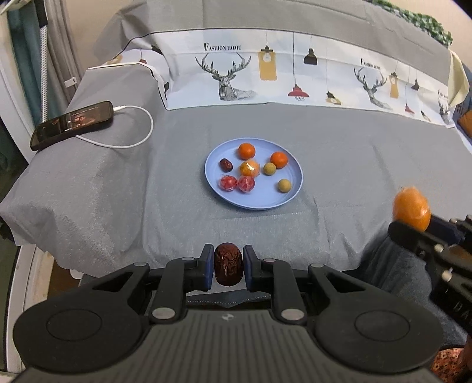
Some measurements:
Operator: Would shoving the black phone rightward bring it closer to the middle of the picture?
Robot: yes
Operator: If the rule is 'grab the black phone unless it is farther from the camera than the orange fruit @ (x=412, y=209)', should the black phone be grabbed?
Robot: no
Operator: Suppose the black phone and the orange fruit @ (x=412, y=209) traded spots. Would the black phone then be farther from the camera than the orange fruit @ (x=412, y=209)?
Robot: no
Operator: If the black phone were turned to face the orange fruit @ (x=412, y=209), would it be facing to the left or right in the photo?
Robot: right
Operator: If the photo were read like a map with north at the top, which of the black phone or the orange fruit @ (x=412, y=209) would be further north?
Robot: the black phone
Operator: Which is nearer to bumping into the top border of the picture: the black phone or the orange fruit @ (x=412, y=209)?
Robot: the black phone
